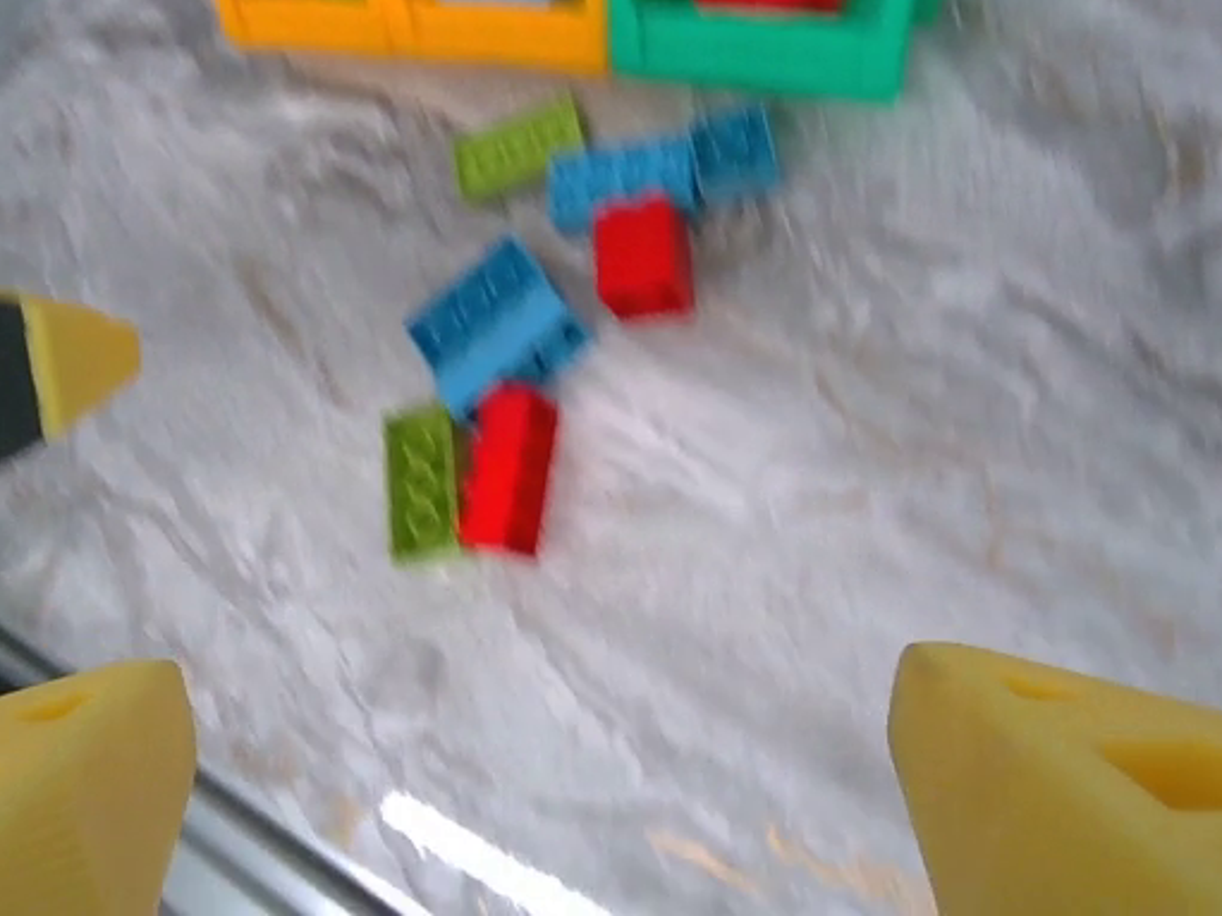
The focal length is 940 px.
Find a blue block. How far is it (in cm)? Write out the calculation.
Position in the image: (735, 144)
Edges: (723, 112), (744, 198)
Apparent size = √((744 − 723)² + (198 − 112)²) = 89 px
Real size ≈ 3.8 cm
Depth = focal length × real size ÷ apparent size = 940 × 3.8 ÷ 89 = 40.1 cm
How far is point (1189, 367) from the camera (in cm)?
30.4
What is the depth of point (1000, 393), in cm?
32.4
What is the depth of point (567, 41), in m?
0.408
